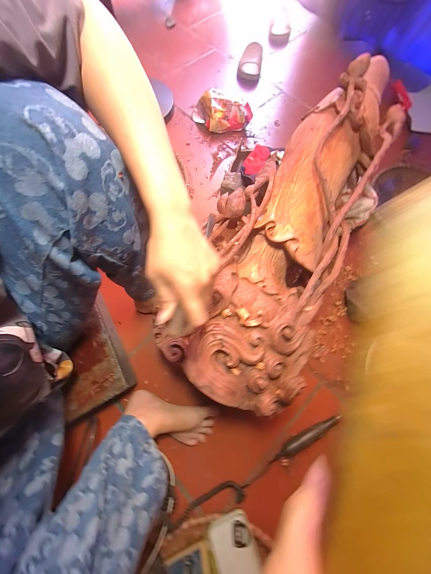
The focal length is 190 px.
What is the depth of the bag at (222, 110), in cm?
76.2
